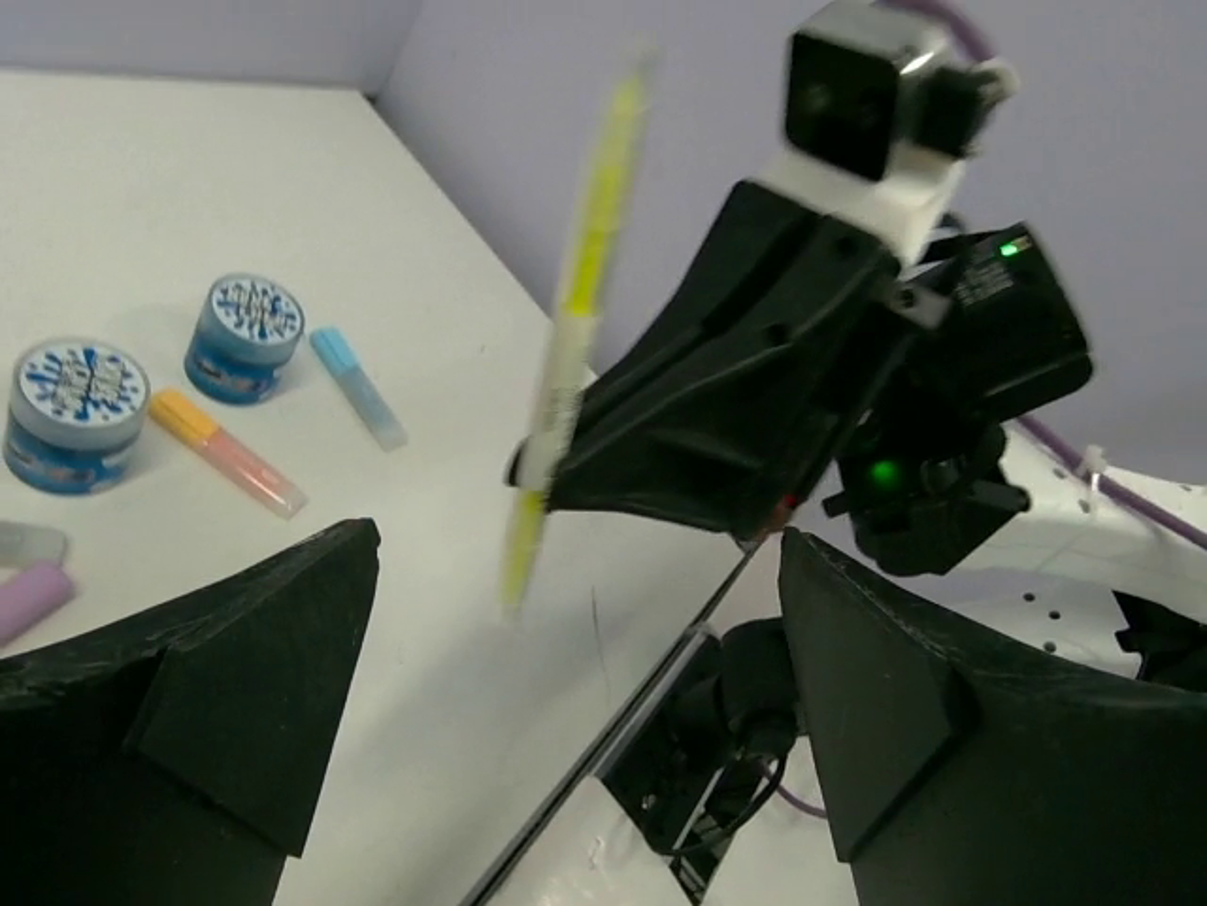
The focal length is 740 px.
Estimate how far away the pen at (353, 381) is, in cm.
60.3
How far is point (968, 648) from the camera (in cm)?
8.5
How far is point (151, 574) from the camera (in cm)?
43.6
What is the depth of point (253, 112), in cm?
72.3
